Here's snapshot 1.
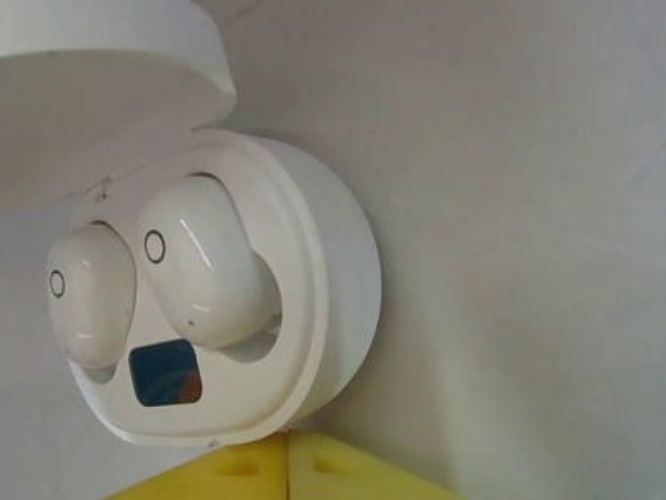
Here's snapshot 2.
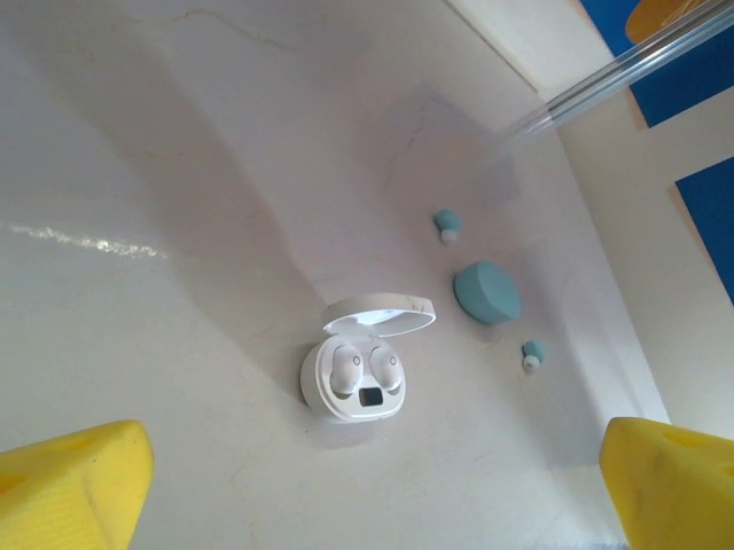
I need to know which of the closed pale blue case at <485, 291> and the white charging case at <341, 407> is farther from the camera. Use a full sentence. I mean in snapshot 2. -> When the closed pale blue case at <485, 291> and the white charging case at <341, 407> are compared by camera distance, the farther is the closed pale blue case.
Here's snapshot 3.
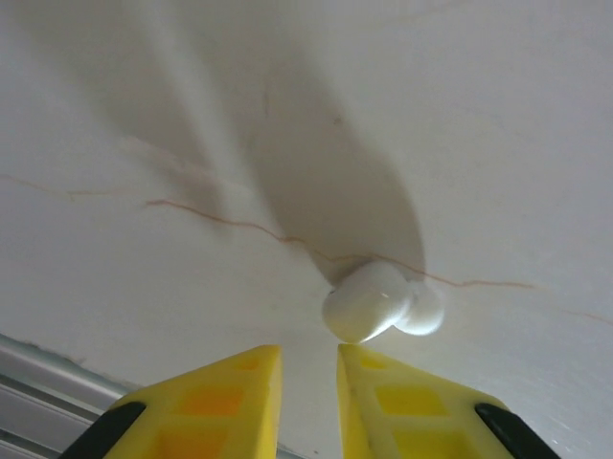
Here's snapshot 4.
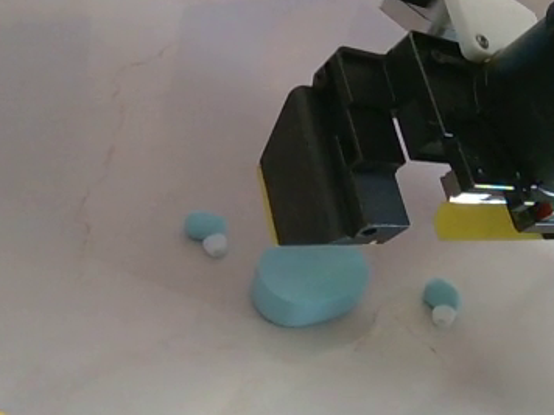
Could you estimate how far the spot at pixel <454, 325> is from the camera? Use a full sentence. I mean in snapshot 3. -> The spot at pixel <454, 325> appears at a camera distance of 0.097 metres.
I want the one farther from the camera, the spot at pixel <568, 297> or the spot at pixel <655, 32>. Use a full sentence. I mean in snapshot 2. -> Between the spot at pixel <568, 297> and the spot at pixel <655, 32>, the greater distance from the camera belongs to the spot at pixel <655, 32>.
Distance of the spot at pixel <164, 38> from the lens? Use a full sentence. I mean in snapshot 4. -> The range from the camera to the spot at pixel <164, 38> is 0.469 metres.
